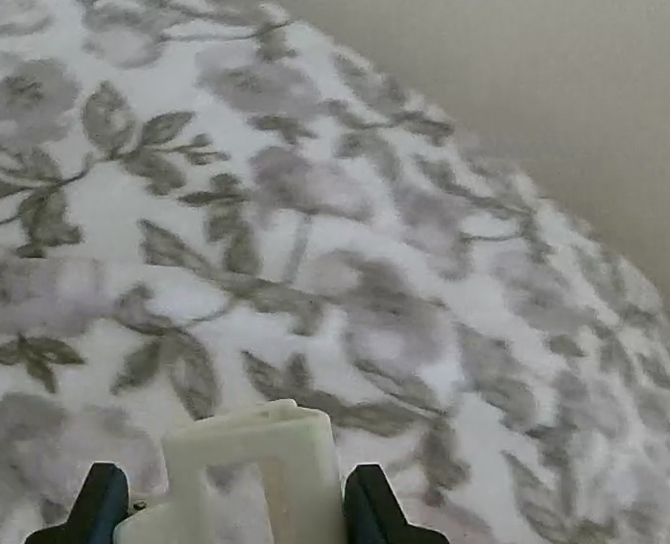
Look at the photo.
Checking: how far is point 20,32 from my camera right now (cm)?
28.2 cm
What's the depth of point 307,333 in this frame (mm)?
255 mm
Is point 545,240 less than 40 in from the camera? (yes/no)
yes
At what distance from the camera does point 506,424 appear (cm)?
29.1 cm
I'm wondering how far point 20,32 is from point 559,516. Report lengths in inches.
15.6 in
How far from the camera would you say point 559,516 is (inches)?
11.0 in
